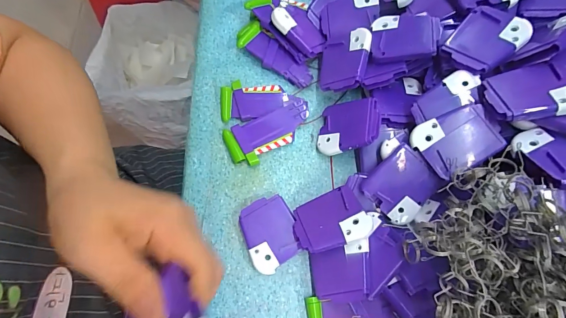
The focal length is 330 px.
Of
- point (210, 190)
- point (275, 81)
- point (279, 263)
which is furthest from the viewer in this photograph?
point (275, 81)

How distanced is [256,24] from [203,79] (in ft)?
0.28

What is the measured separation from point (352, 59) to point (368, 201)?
0.456 feet

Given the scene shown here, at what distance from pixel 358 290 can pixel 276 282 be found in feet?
0.25

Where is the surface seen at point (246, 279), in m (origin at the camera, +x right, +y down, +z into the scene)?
(-0.033, 0.109, 0.298)

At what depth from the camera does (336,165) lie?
33.5cm

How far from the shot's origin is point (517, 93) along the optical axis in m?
0.25

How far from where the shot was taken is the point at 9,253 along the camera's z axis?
21.4 centimetres

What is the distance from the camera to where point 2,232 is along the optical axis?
21.3cm

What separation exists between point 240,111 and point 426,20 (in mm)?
198

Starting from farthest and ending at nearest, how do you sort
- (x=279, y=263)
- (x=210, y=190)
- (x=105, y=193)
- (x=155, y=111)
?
(x=155, y=111), (x=210, y=190), (x=279, y=263), (x=105, y=193)

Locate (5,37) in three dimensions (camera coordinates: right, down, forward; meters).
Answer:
(-0.243, -0.106, 0.287)

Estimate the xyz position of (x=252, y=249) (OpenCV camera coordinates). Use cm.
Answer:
(-2.8, 8.1, 29.6)

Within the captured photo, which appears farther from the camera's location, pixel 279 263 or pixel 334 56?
pixel 334 56

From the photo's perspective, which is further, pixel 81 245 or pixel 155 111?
pixel 155 111

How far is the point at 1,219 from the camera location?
0.708 ft

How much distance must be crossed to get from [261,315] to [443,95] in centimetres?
25.0

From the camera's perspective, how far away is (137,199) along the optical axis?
0.659 ft

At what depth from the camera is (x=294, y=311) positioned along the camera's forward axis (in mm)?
291

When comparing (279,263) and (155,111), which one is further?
(155,111)

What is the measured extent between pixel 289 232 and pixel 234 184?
0.235 feet

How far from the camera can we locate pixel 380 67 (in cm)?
31.7

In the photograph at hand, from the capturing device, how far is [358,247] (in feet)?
0.91
